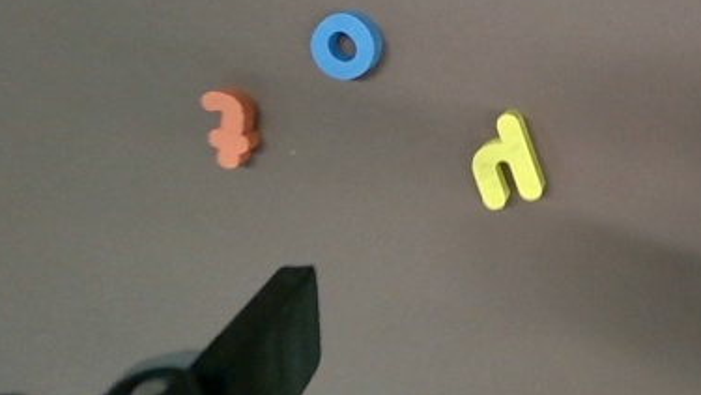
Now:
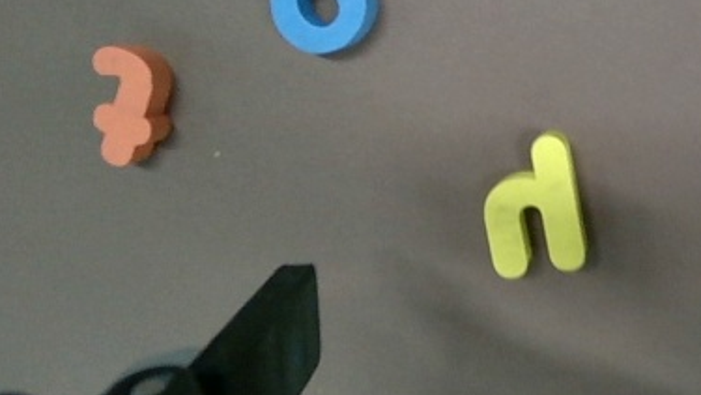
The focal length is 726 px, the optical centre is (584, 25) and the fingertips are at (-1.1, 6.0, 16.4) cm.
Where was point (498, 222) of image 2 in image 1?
[482, 174]
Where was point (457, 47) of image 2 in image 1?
[439, 62]
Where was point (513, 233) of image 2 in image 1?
[493, 179]
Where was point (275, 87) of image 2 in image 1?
[323, 104]
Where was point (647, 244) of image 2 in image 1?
[586, 172]
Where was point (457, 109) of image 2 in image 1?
[445, 103]
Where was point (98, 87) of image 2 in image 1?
[208, 118]
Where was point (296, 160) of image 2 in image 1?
[345, 150]
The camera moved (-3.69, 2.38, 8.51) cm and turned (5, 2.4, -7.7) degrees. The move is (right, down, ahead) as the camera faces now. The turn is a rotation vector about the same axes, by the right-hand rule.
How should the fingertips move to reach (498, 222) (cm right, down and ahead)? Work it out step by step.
Same point in image 1: (482, 174)
Lens distortion: small
With the camera's turn undone = (482, 174) rotated by (-5, -2.4, 7.7) degrees = (424, 225)
Shift in x = 424 - 498 = -74 px
Pixels from centre = 424 - 584 = -160 px
Depth = (focal length · move right - pixels from centre · move ahead) / shift = (726 · (-3.69) - (-160) · 8.51) / (-74) = (-2678.94 - (-1361.6)) / (-74) = -1317.34 / (-74) = 17.8 cm
Right of the camera = (x - centre x) · depth / focal length = (498 - 584) · 17.8 / 726 = -2.1 cm
Down from the camera = (y - centre y) · depth / focal length = (222 - 25) · 17.8 / 726 = 4.8 cm
Offset = (right, down, depth) - fingertips = (-2.1, 4.8, 17.8) - (-1.1, 6.0, 16.4) = (-1.0, -1.2, 1.4) cm
Between the fingers? no
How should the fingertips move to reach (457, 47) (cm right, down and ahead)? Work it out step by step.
Same point in image 1: (439, 62)
Lens distortion: small
With the camera's turn undone = (439, 62) rotated by (-5, -2.4, 7.7) degrees = (398, 104)
Shift in x = 398 - 457 = -59 px
Pixels from centre = 398 - 584 = -186 px
Depth = (focal length · move right - pixels from centre · move ahead) / shift = (726 · (-3.69) - (-186) · 8.51) / (-59) = (-2678.94 - (-1582.86)) / (-59) = -1096.08 / (-59) = 18.6 cm
Right of the camera = (x - centre x) · depth / focal length = (457 - 584) · 18.6 / 726 = -3.3 cm
Down from the camera = (y - centre y) · depth / focal length = (47 - 25) · 18.6 / 726 = 0.6 cm
Offset = (right, down, depth) - fingertips = (-3.3, 0.6, 18.6) - (-1.1, 6.0, 16.4) = (-2.2, -5.4, 2.2) cm
Between the fingers? no
